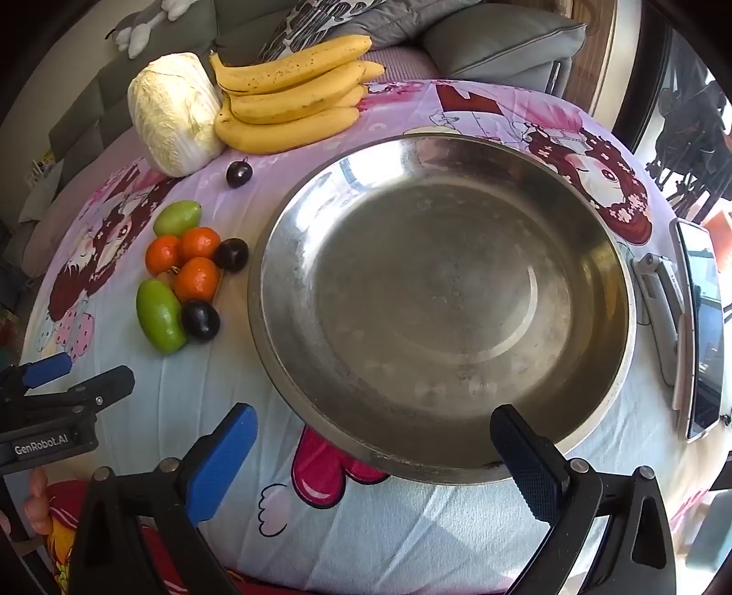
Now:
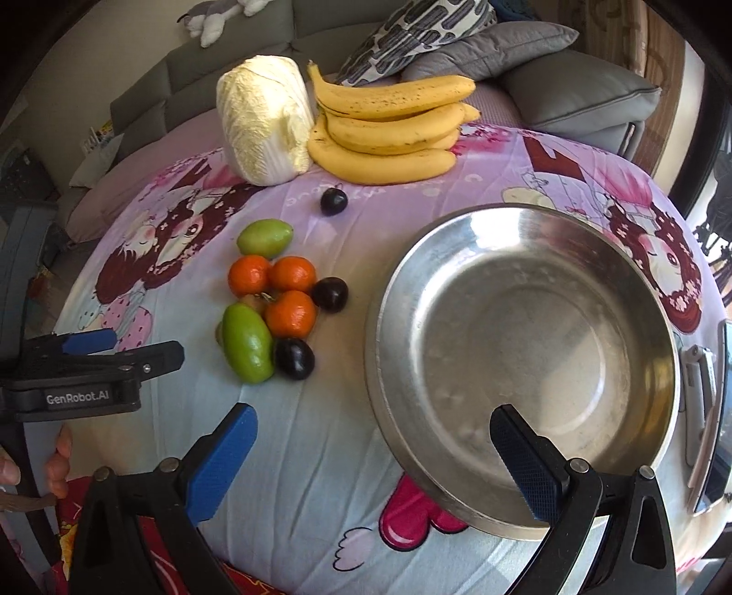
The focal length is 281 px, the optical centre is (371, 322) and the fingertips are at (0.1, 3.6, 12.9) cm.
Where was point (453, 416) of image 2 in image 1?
[355, 351]
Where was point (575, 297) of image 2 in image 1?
[491, 216]
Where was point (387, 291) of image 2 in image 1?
[270, 238]
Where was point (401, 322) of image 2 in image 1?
[290, 267]
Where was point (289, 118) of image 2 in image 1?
[191, 107]
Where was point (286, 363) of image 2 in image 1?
[193, 326]
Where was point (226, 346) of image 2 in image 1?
[142, 322]
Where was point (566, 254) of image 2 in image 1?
[474, 175]
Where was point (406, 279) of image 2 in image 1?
[291, 223]
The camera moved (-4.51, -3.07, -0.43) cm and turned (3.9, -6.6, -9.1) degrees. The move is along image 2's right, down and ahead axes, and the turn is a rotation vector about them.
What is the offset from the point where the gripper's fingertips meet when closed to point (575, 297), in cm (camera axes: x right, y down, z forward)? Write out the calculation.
Match in image 1: (491, 216)
Lens distortion: too large to triangulate
Depth by eye ≈ 18.4 cm
Right of the camera ≈ 16.6 cm
Down from the camera ≈ -2.0 cm
Offset = (right, down, depth) - fingertips = (16.6, -2.0, 18.4) - (0.1, 3.6, 12.9) = (16.5, -5.6, 5.5) cm
If I closed now, would that point be between the fingertips? no
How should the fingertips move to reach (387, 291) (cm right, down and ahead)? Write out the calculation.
Match in image 1: (270, 238)
Lens distortion: too large to triangulate
Depth by eye ≈ 17.6 cm
Right of the camera = (x - centre x) * depth / focal length = (387 - 371) * 17.6 / 281 = 1.0 cm
Down from the camera = (y - centre y) * depth / focal length = (291 - 322) * 17.6 / 281 = -1.9 cm
Offset = (right, down, depth) - fingertips = (1.0, -1.9, 17.6) - (0.1, 3.6, 12.9) = (0.9, -5.5, 4.7) cm
If I closed now, would that point be between the fingertips? no
